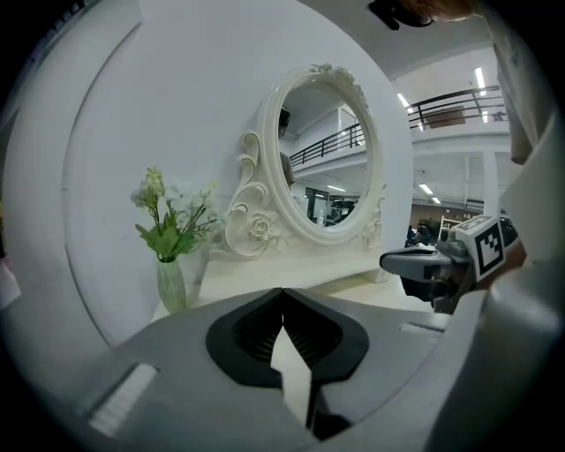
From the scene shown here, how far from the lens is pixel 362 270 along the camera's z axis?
0.368 m

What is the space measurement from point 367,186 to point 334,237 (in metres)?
0.314

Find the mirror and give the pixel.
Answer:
[326,162]

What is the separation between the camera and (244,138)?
11.01 inches

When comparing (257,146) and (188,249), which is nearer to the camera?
(188,249)

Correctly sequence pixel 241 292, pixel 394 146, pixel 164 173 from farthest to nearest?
pixel 394 146
pixel 164 173
pixel 241 292

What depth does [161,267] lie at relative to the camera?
191mm

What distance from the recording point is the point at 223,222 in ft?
0.783

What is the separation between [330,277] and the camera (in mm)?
311

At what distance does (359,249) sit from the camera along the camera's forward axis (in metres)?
0.526

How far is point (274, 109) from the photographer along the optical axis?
0.289 metres

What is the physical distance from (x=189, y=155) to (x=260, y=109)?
22.9 centimetres

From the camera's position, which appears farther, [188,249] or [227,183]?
[227,183]

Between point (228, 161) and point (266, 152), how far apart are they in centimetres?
10.9

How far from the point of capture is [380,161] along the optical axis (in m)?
0.494

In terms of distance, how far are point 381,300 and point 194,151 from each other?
0.708 meters

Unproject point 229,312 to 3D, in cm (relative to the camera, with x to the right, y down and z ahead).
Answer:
(-2.9, 4.7, 6.1)

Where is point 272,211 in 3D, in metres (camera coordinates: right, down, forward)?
(-0.026, -0.034, 0.345)
